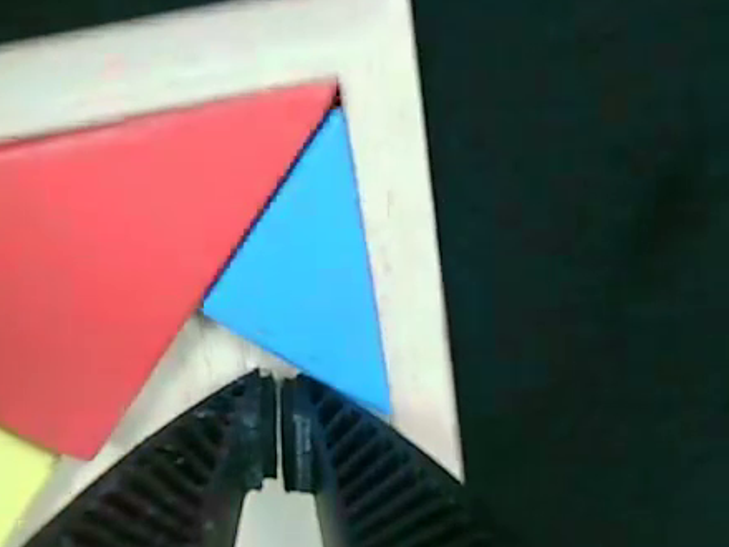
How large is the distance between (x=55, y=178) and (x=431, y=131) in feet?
0.184

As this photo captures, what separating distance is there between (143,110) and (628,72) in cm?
7.4

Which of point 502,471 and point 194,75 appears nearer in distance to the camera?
point 194,75

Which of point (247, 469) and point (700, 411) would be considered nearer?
point (247, 469)

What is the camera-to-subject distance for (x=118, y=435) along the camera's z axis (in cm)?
12.7

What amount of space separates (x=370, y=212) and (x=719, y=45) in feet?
0.196

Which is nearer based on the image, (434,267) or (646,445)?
(434,267)

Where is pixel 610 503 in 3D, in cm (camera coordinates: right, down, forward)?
(4.8, 4.5, 15.0)

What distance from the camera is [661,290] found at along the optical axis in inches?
5.31

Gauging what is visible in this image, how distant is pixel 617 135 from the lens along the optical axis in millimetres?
123

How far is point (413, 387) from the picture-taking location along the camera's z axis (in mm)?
129

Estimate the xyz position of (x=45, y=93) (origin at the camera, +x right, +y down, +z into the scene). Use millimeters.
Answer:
(-44, -25, 104)

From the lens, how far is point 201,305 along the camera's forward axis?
121 millimetres

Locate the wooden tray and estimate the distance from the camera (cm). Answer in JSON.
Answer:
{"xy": [138, 52], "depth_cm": 10.4}

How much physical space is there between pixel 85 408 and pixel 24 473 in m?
0.016

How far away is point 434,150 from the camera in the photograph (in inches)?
4.65

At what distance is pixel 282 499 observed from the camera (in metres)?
0.135

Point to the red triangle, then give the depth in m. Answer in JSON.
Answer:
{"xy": [53, 294], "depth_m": 0.112}

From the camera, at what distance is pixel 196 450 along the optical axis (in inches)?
4.23
